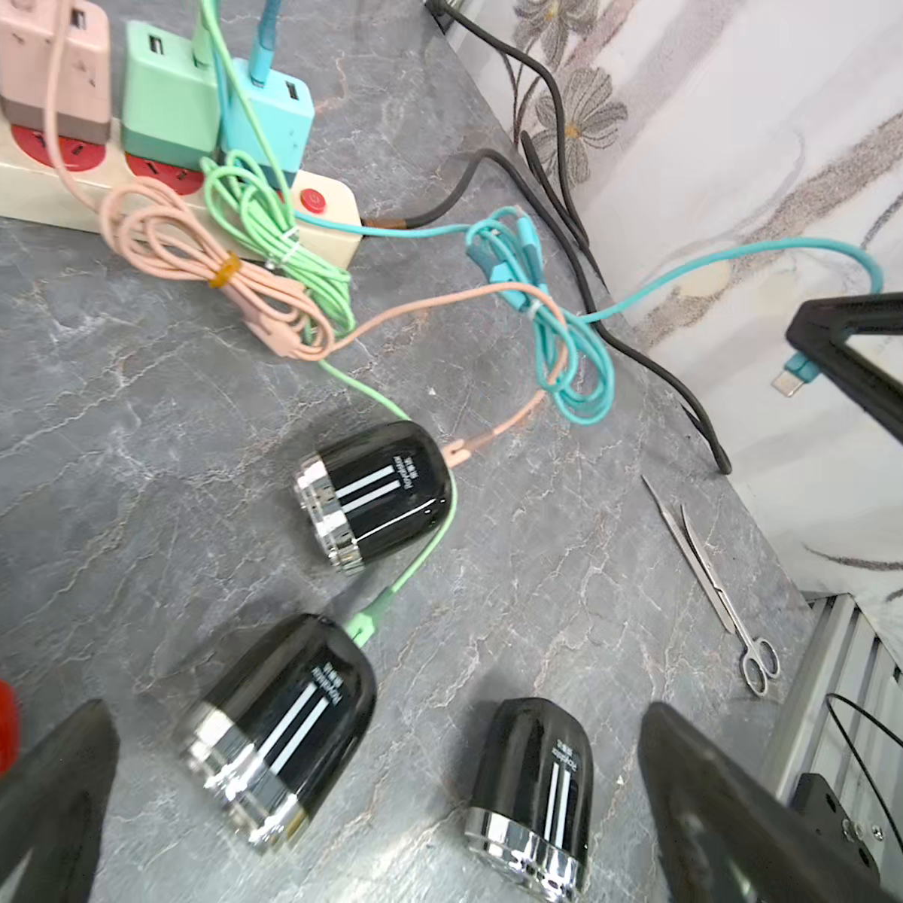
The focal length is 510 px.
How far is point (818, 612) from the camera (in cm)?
45.6
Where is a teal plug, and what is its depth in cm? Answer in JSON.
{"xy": [168, 98], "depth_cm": 22.4}
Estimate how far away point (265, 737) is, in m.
0.170
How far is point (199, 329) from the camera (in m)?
0.258
